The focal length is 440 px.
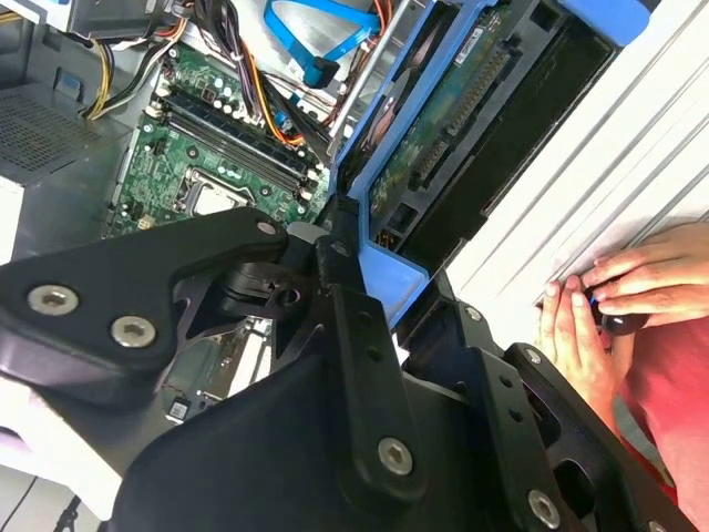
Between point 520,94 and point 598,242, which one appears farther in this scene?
point 598,242

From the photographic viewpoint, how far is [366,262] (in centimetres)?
12.9

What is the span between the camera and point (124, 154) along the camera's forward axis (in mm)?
423

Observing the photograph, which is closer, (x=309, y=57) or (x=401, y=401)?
(x=401, y=401)

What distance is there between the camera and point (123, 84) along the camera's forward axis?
15.27 inches

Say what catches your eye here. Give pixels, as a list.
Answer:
- disk [443, 123]

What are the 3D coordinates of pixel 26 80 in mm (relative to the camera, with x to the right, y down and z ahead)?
(-295, -164, 391)

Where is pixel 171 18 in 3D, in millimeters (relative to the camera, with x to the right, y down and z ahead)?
(-138, -186, 330)

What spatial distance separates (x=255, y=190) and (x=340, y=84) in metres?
0.145

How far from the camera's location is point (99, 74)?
38.9cm

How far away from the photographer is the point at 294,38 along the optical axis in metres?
0.217

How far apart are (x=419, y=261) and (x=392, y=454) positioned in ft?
0.256

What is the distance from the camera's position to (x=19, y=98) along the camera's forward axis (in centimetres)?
35.6

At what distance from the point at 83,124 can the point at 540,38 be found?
0.397 metres

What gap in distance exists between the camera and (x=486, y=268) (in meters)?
0.482

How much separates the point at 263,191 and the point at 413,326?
0.319 metres

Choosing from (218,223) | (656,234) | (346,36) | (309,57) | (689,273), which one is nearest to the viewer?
(218,223)

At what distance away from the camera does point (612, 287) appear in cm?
43.8
